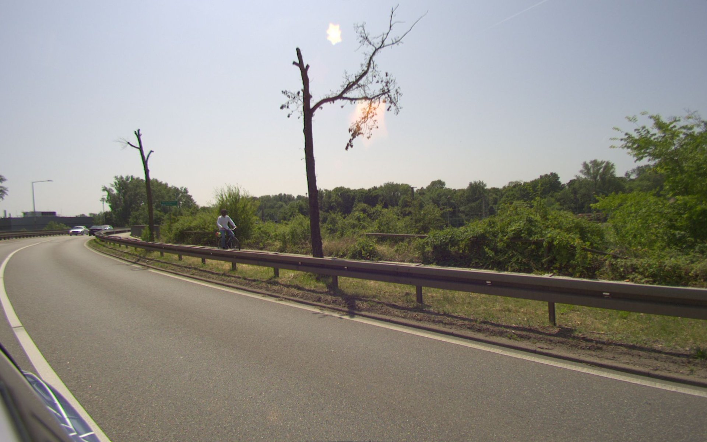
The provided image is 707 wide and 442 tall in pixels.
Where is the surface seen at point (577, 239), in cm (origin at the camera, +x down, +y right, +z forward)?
(41, 504, 808)

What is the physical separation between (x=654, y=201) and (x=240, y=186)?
15527mm

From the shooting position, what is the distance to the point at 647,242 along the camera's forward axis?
323 inches

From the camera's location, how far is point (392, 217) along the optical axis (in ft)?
42.9

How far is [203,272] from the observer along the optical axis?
34.1 feet

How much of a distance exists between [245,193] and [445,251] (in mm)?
11102

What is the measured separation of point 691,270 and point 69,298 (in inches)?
482

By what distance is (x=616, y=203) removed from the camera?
8.63 meters

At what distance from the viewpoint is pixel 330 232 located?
594 inches

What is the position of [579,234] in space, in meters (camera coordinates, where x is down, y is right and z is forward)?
(0.32, 5.01, 7.95)

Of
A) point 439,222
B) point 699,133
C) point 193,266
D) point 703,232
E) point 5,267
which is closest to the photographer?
point 699,133

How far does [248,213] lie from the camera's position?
19.0m

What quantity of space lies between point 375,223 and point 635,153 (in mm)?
8105

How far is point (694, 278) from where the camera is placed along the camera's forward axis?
21.6ft

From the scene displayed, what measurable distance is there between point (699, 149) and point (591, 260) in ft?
11.0

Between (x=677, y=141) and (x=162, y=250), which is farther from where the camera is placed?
(x=162, y=250)

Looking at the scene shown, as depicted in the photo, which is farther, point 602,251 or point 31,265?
point 31,265

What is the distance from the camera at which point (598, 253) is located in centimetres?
801

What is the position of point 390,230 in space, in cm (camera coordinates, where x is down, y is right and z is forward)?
(38, 153, 1319)

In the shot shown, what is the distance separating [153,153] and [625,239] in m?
17.9

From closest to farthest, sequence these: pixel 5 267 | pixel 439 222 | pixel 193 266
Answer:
pixel 193 266 → pixel 439 222 → pixel 5 267

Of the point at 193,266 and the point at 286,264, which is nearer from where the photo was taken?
the point at 286,264

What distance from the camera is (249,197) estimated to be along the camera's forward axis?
17.8 m
